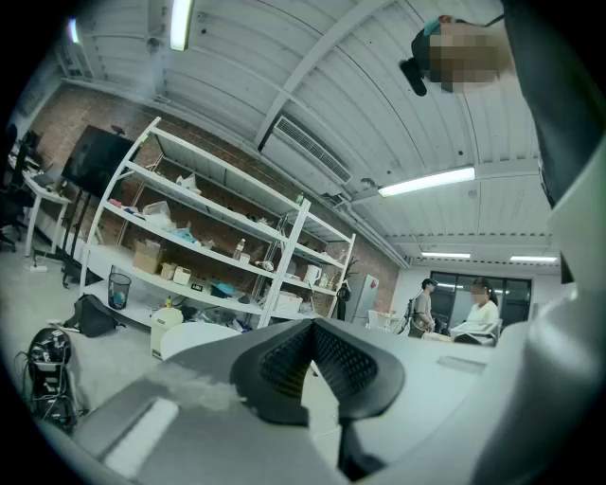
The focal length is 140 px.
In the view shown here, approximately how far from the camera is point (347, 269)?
8.303 feet

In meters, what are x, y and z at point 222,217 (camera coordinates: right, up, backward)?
(-1.050, 0.348, -1.602)

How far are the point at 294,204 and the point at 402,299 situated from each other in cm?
504.2

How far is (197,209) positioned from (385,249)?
409.3cm

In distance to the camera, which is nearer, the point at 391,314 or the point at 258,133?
the point at 258,133

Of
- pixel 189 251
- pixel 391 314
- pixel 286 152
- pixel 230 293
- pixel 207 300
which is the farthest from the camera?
pixel 391 314

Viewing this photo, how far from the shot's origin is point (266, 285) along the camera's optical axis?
200.9cm

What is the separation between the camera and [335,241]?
2430 mm

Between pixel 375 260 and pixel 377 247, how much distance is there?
13.89 inches

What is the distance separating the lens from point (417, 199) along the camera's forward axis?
6.807ft

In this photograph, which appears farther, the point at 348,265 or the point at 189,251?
the point at 348,265

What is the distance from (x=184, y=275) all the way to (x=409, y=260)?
6.04 m

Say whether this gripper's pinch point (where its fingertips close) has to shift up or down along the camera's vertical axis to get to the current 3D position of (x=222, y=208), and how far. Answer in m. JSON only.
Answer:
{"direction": "up", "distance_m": 0.393}

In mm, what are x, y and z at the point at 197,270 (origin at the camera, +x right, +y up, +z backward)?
(-1402, -321, -1557)

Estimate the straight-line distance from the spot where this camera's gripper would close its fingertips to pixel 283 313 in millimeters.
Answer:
1649

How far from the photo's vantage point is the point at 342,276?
207.1cm

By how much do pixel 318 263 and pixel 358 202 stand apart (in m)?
1.34

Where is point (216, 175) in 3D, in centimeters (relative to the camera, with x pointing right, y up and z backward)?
(-111.0, 85.7, -148.0)

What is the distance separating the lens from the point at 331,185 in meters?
2.10

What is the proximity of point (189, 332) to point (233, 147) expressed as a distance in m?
2.34

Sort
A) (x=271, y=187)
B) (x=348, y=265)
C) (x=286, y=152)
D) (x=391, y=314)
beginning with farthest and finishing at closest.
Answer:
(x=391, y=314)
(x=348, y=265)
(x=271, y=187)
(x=286, y=152)

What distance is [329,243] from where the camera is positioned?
2.80 metres

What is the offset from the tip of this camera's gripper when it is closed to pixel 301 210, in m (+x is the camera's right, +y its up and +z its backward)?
(-0.071, 0.468, -1.566)

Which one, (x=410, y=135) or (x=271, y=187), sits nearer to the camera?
(x=410, y=135)

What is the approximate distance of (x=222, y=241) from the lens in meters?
1.75

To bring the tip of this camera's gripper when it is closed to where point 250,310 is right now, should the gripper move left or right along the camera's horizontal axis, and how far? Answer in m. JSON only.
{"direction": "left", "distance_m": 0.595}

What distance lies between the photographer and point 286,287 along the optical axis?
226.4 cm
